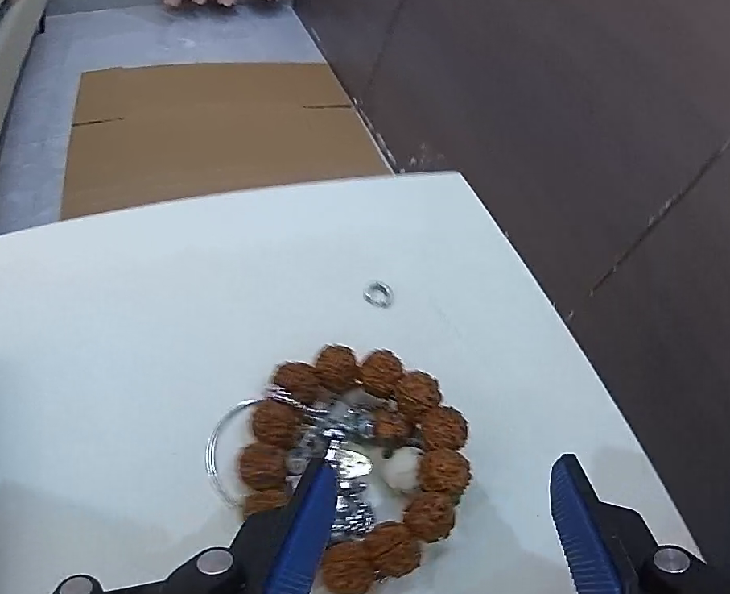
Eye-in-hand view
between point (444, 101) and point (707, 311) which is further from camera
point (444, 101)
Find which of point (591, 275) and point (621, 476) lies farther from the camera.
point (591, 275)
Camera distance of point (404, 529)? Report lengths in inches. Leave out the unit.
6.0
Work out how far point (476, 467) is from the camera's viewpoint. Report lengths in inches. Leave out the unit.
8.1
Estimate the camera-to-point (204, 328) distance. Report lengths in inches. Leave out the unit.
8.4
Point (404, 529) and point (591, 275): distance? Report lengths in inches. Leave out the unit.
23.5
